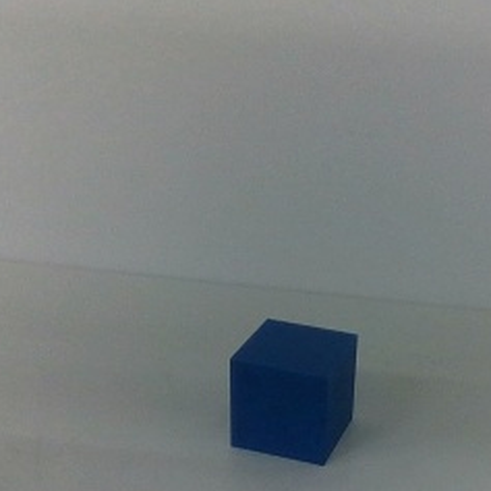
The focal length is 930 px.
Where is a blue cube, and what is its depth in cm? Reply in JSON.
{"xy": [293, 365], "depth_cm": 44.8}
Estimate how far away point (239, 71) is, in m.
0.59
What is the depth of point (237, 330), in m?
0.60
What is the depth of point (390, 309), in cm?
63.3
